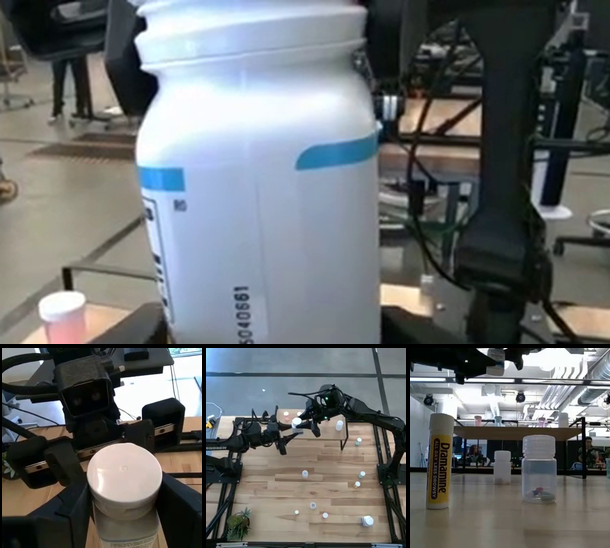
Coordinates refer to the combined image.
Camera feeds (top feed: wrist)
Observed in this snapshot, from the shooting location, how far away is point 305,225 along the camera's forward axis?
8.7cm

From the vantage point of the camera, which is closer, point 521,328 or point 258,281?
point 258,281

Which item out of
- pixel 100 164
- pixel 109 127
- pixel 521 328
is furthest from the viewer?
pixel 109 127

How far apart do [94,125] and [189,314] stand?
615.8cm

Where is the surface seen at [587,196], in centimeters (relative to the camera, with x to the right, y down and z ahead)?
(171.7, 16.7, 377.7)

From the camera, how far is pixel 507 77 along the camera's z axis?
57.2 cm

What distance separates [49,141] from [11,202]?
184.9cm

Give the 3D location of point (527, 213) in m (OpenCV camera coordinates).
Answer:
(0.215, 0.042, 0.594)

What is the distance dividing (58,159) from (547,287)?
485.5 cm

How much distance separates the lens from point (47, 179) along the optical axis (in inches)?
169.38

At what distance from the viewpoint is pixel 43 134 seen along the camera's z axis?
5.564 meters

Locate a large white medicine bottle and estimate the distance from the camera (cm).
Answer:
(264,191), 8.5 cm

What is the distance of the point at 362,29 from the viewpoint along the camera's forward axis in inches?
3.59

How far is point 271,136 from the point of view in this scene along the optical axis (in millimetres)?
84

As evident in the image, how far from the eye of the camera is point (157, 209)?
0.291 feet

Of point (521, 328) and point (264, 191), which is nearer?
point (264, 191)

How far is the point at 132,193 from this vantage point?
13.212 ft
